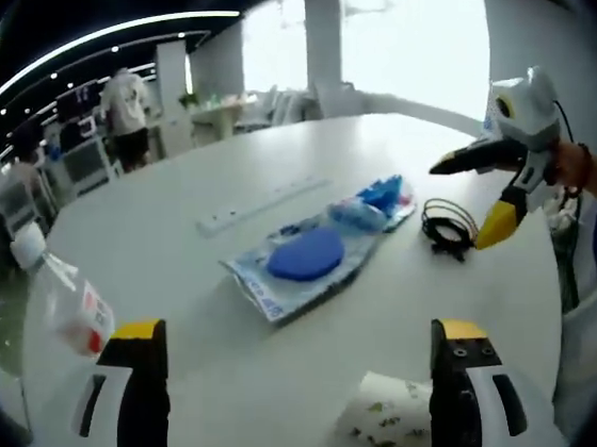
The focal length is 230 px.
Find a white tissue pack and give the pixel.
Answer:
(392, 426)

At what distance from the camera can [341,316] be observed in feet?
0.722

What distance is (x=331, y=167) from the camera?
562mm

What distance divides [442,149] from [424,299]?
0.853 metres

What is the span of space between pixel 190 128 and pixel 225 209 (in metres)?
2.766

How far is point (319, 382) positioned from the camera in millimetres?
162

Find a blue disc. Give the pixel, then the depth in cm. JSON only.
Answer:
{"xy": [306, 257], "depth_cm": 28.0}

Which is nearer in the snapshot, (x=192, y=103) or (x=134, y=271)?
(x=134, y=271)

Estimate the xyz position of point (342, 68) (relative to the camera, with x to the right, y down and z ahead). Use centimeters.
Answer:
(54.1, -189.2, 225.1)

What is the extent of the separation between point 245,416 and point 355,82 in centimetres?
288.5

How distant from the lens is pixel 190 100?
273.5cm

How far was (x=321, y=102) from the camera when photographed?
1.265 m

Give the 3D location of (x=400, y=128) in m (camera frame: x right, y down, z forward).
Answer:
(0.577, -0.543, 1.110)

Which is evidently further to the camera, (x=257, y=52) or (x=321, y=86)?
(x=257, y=52)

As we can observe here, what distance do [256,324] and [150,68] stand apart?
6435 mm

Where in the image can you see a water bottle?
[62, 299]

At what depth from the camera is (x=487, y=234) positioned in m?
0.131

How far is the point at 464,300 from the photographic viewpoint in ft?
0.710

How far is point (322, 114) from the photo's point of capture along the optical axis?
129.0 cm

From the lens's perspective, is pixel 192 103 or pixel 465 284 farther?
pixel 192 103
